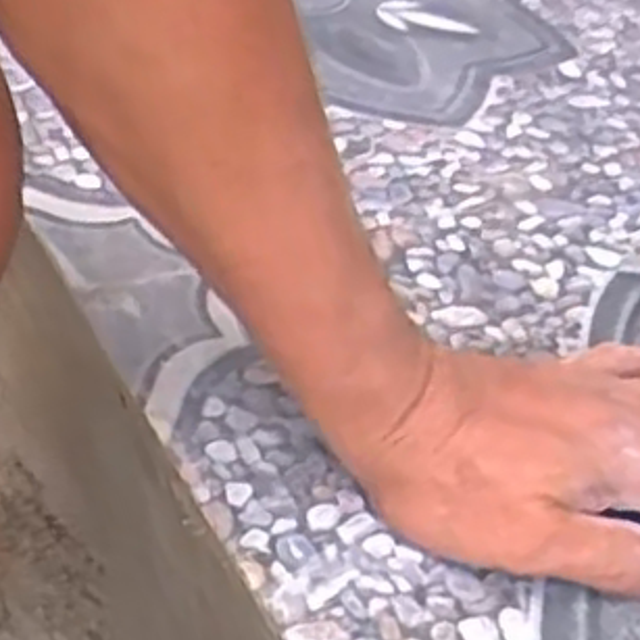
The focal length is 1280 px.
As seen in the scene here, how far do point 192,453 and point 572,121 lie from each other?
1.143ft

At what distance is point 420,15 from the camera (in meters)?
0.825

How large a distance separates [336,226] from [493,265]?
0.207 meters

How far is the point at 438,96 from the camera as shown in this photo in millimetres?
741

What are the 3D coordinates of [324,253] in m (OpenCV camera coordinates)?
(0.001, -0.022, 0.422)

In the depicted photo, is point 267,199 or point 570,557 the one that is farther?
point 570,557

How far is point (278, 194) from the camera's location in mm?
405

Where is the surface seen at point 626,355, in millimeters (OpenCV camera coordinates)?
(125, 14, 537)

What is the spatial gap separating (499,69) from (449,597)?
16.08 inches

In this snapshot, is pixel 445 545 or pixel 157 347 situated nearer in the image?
pixel 445 545

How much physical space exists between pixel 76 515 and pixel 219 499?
20.8cm

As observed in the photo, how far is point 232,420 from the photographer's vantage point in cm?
51.0

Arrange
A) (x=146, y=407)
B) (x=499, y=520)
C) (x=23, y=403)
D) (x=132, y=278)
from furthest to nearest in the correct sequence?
1. (x=23, y=403)
2. (x=132, y=278)
3. (x=146, y=407)
4. (x=499, y=520)

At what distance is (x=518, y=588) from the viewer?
45.9cm

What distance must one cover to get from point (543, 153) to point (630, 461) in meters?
0.282

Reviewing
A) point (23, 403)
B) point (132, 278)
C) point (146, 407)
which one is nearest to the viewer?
point (146, 407)

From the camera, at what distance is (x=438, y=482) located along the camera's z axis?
1.490 ft

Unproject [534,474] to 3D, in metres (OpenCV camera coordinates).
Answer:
(0.072, 0.052, 0.441)

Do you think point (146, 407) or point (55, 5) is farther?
point (146, 407)

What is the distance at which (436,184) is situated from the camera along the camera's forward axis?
2.181 ft

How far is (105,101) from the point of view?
1.270 feet

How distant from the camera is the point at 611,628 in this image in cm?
45.4

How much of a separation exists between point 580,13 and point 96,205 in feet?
1.310
